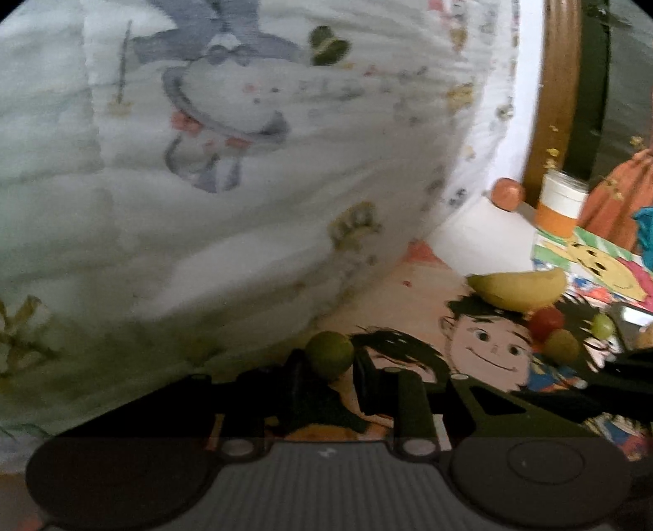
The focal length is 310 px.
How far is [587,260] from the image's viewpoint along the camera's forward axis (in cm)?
36.2

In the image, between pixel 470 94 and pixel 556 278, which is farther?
pixel 556 278

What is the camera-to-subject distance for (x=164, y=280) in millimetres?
72

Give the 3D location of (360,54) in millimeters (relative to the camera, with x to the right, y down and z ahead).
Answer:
(12, -76, 92)

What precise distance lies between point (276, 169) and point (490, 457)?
9.1 cm

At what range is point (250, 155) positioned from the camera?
0.079m

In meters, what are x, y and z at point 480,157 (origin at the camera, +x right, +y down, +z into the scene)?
(0.168, -0.120, 0.297)

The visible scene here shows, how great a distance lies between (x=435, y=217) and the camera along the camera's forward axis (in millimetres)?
256

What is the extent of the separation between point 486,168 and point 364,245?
0.265 m

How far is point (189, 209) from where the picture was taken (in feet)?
0.235

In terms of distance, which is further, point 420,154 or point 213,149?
point 420,154

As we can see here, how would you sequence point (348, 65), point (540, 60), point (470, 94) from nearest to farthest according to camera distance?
point (348, 65) → point (470, 94) → point (540, 60)

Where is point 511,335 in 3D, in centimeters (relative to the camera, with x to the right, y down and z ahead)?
(14.8, 5.4, 21.1)

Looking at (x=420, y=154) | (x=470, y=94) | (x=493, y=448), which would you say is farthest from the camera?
(x=470, y=94)

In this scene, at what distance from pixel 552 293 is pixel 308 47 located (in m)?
0.280

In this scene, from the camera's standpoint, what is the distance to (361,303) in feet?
0.725

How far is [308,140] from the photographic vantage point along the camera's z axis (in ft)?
0.305

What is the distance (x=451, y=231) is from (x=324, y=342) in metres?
0.280

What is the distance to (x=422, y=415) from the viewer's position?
0.075 meters

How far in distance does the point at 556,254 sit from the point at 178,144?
47.3cm

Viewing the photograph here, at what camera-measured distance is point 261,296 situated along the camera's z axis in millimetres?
100

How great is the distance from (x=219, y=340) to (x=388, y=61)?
0.403 feet

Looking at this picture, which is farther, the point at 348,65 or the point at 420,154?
the point at 420,154
